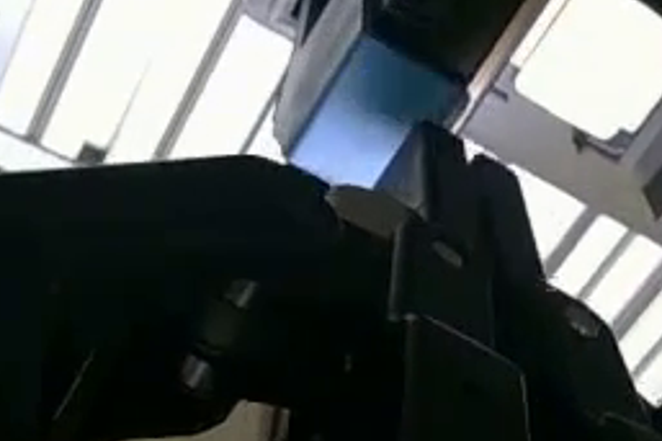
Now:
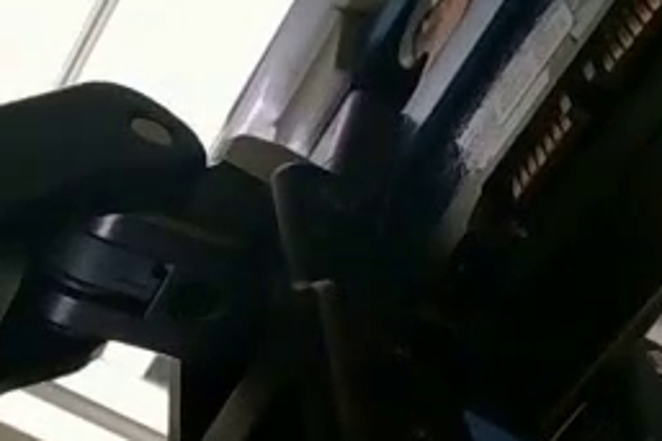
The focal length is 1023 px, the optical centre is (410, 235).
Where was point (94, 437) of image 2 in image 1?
hidden
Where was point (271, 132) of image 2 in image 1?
[272, 4]
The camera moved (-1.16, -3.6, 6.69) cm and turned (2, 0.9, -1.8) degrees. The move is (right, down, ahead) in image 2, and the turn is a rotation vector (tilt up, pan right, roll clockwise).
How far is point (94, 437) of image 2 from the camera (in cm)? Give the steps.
In image 1: hidden, so can't triangulate
Depth ≈ 29.4 cm
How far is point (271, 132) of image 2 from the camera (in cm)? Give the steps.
In image 1: (272, 4)
Lens distortion: small
With the camera's turn undone = (272, 4) rotated by (-2, -0.9, 1.8) degrees = (263, 36)
Parallax in y = 36 − 132 = -96 px
Pixels from centre = 36 − 235 = -199 px
Depth = (focal length × move down − pixels from centre × move ahead) ÷ parallax = (1023 × (-3.6) − (-199) × 6.69) ÷ (-96) = (-3682.8 − (-1331.31)) ÷ (-96) = -2351.49 ÷ (-96) = 24.5 cm
